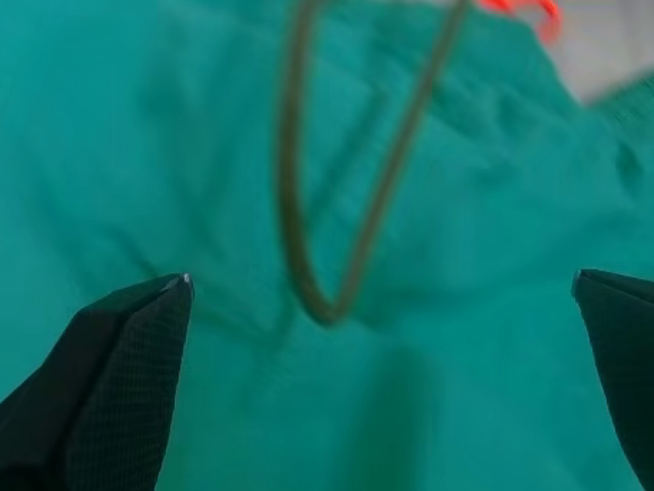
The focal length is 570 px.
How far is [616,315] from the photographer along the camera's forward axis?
0.298ft

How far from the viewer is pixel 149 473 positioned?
8.2 centimetres

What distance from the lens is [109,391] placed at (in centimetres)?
6.9

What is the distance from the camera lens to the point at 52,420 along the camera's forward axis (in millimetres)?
61

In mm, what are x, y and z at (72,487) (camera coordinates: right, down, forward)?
(-27, 26, 60)

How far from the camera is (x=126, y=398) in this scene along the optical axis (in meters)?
0.07

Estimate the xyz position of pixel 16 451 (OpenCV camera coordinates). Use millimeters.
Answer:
(-32, 21, 58)

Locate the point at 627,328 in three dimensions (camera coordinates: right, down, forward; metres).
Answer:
(0.048, 0.013, 0.087)

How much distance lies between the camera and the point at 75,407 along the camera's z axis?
0.205 feet

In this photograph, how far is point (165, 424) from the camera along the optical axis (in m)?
0.09

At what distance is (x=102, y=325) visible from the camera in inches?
2.95

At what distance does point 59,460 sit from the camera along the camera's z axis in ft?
0.19
